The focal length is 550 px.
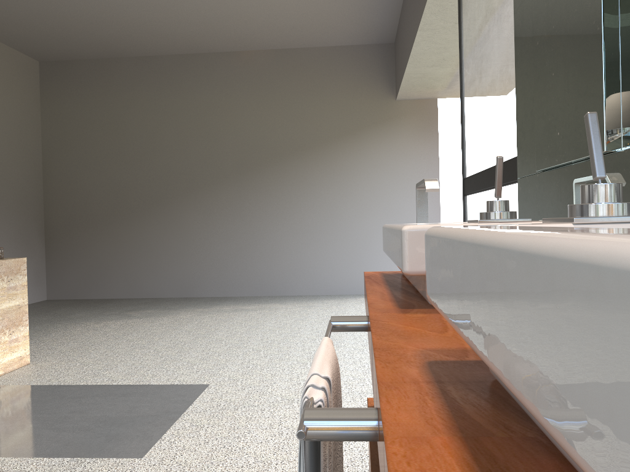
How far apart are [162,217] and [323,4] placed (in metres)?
3.18

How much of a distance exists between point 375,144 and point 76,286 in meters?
4.12

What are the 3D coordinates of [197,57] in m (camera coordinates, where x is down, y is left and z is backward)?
(-2.13, 1.45, -6.69)

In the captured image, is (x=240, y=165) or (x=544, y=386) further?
(x=240, y=165)

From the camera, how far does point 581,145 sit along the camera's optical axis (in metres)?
1.12

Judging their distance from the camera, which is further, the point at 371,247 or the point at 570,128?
the point at 371,247

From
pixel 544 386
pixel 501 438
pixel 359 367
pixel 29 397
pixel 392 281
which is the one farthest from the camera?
pixel 359 367

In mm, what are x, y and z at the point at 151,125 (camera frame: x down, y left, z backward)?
(-1298, 2028, -6747)

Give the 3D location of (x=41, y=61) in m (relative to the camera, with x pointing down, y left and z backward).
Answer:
(-2.12, 3.43, -6.83)

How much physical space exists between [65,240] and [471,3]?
225 inches

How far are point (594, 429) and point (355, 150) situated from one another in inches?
255

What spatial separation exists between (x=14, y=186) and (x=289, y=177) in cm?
318

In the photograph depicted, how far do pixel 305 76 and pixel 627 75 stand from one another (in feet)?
19.2

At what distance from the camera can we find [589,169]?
1.13 metres

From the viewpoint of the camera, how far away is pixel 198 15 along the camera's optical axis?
5491 mm

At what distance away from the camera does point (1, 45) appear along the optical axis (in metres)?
6.13

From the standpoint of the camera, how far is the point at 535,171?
1.47m

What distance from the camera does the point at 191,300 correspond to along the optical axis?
6473mm

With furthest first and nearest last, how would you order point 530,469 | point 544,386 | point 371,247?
point 371,247 > point 530,469 > point 544,386

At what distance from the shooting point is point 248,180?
6661mm

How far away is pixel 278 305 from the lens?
5838mm

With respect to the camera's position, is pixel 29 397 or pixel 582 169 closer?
pixel 582 169

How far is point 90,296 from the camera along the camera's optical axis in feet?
22.4
